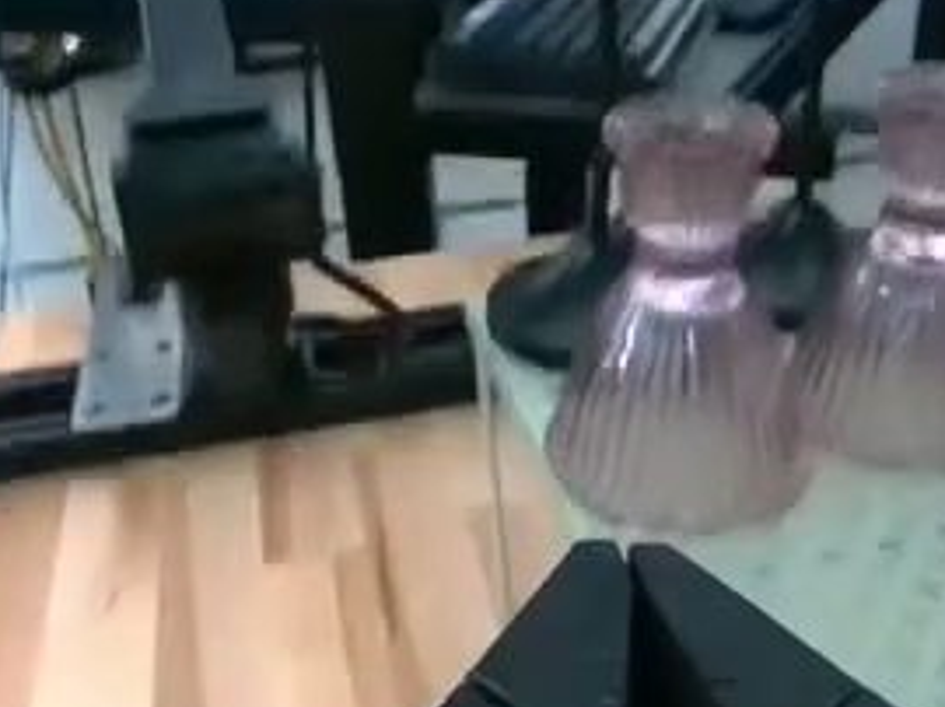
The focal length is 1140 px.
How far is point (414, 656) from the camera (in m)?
0.428
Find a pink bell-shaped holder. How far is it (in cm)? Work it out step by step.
Location: (915, 383)
Endpoints: (909, 72), (918, 467)
Size in the image = sqrt((918 - 909)**2 + (467 - 72)**2) = 395 px
Actual size ~ 9.8 cm
Depth = focal length * actual size / size in the image = 1140 * 9.8 / 395 = 28.3 cm
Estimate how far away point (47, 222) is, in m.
2.891
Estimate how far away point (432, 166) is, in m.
0.870
